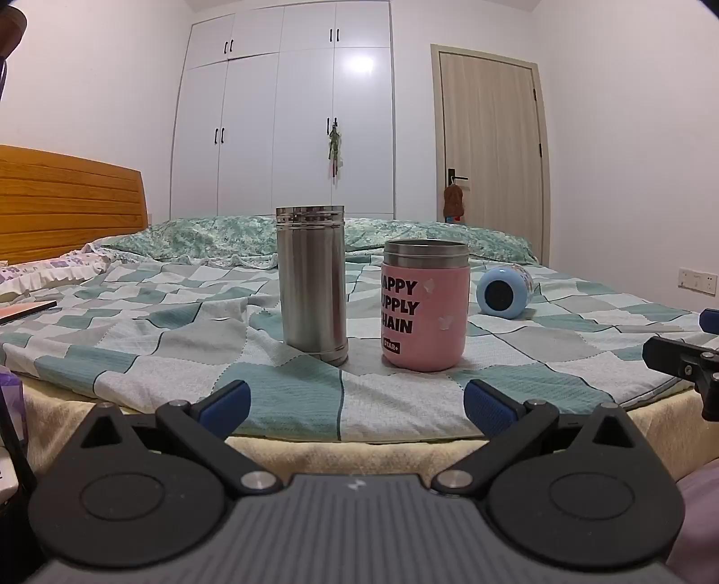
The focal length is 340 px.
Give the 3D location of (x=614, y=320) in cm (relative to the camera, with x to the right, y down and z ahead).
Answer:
(38.5, 3.2, 39.7)

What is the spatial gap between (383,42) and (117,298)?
8.255 feet

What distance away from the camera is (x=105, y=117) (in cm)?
133.2

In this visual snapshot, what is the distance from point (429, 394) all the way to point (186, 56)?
316.6cm

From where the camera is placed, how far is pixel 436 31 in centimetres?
195.9

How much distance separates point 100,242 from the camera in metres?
1.060

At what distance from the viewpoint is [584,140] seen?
1.700 m

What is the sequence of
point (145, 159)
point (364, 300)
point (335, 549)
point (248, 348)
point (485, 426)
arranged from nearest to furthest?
1. point (335, 549)
2. point (485, 426)
3. point (248, 348)
4. point (364, 300)
5. point (145, 159)

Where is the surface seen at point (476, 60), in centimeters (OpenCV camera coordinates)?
(90.7, -186.3, 200.3)

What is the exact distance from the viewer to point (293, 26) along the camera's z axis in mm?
1966

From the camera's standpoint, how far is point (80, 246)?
3.965ft

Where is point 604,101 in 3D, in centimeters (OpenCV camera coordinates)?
(152.8, -123.7, 139.1)

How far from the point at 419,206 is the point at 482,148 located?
2.216 ft

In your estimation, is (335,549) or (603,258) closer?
(335,549)

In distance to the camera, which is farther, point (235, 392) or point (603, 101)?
point (603, 101)

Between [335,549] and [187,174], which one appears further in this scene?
[187,174]

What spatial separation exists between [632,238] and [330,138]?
80.51 inches

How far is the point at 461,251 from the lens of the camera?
26.6 centimetres

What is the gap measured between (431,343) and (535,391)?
0.315 ft

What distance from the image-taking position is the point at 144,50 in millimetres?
1479

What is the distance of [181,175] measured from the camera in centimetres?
221.5

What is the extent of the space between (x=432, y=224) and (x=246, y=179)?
5.223 feet

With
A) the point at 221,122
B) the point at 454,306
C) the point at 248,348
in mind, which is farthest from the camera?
the point at 221,122
